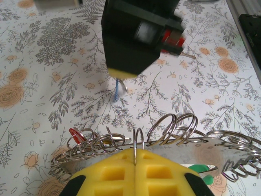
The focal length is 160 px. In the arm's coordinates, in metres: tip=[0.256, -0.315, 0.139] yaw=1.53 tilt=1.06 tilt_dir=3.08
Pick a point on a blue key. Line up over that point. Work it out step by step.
Blue key: at (116, 90)
Going straight down, the gripper lands at: (131, 183)
Error right in the image ≈ -0.024 m
Error up in the image ≈ 0.136 m
Image right, in the arm's axes = (cos(yaw), sin(yaw)) = (cos(1.53), sin(1.53)) = (0.041, 0.999)
Image up, in the arm's axes = (-sin(yaw), cos(yaw)) = (-0.999, 0.041)
Move = error right · image right + error up · image up = -0.024 · (0.041, 0.999) + 0.136 · (-0.999, 0.041) = (-0.137, -0.018) m
Target = tip + move = (0.256, -0.315) + (-0.137, -0.018) = (0.119, -0.333) m
Distance to move = √((-0.137)² + (-0.018)²) = 0.138 m
Lined up before moving (within 0.02 m)? 0.138 ≥ 0.02, so no
